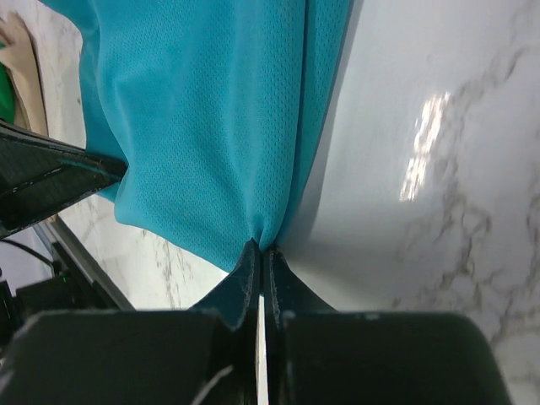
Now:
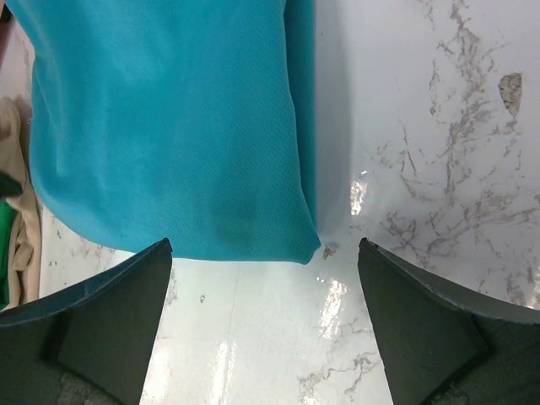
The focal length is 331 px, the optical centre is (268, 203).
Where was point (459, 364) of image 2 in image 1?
on the gripper
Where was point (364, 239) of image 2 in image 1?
moved
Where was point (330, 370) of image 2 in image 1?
[517, 56]
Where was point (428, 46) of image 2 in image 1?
out of view
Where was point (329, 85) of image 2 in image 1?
out of view
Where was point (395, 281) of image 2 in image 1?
on the gripper
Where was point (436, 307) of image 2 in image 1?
on the gripper
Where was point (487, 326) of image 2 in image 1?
on the gripper
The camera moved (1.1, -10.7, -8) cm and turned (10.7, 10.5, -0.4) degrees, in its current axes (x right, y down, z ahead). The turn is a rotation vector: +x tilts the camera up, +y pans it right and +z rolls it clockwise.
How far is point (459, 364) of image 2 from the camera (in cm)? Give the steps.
Match in image 1: it moves with the camera, so can't triangulate
Depth: about 7.1 cm
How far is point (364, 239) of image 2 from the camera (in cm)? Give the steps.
Match in image 1: it moved, so can't triangulate
Depth: about 15.1 cm
